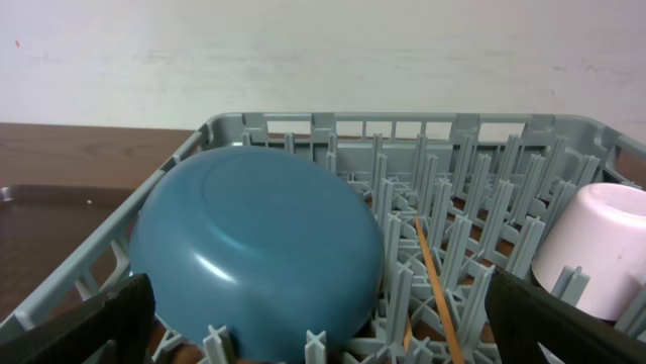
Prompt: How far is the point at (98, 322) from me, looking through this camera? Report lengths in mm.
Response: Roughly 72 mm from the viewpoint.

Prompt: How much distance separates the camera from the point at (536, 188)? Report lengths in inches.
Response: Maybe 15.5 in.

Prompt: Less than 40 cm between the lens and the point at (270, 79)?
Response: no

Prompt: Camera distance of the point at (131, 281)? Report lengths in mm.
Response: It's roughly 86 mm from the lens.

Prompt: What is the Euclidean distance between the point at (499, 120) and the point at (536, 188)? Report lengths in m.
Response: 0.095 m

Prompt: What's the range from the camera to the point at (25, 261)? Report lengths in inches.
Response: About 13.5 in.

